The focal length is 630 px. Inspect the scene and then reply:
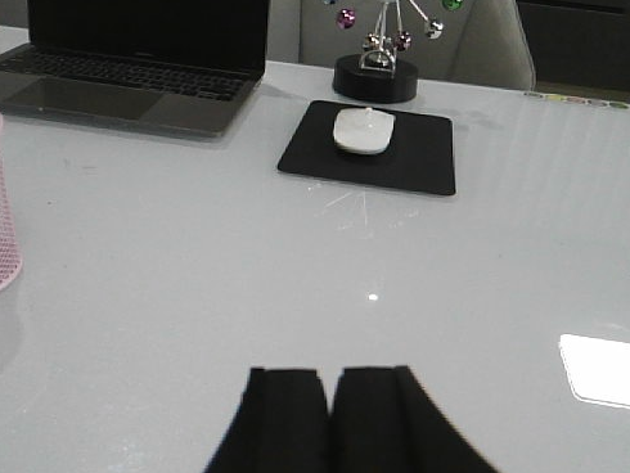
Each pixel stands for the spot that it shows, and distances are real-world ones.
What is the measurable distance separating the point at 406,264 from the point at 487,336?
0.09 metres

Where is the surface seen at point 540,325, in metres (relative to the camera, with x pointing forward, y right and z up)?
(0.412, 0.147, -0.058)

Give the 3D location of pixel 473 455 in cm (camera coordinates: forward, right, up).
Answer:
(8.7, 2.2, -3.0)

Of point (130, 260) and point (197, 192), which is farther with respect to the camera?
point (197, 192)

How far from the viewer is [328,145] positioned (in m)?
0.64

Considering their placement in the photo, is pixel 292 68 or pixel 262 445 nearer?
pixel 262 445

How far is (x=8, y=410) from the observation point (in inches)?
12.42

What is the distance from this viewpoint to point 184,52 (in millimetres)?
796

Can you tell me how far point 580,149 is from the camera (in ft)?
2.28

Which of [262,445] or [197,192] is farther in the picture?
[197,192]

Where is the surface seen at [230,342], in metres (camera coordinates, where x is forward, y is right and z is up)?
(0.371, -0.049, -0.062)

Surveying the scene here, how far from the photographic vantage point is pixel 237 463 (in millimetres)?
86

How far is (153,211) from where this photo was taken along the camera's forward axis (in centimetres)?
49.4

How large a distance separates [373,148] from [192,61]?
316 mm

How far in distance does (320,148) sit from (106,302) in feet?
0.98

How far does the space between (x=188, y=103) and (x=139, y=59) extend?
15.8 cm

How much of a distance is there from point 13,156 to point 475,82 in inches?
25.57

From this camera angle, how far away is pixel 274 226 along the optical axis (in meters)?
0.49

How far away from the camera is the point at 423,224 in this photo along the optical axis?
0.52 metres

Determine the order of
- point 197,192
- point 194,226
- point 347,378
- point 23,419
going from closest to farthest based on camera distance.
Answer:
point 347,378 → point 23,419 → point 194,226 → point 197,192

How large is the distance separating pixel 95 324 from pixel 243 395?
29.5 centimetres

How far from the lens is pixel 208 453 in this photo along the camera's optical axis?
0.30m

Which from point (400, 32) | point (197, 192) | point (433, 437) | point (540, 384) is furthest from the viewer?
point (400, 32)
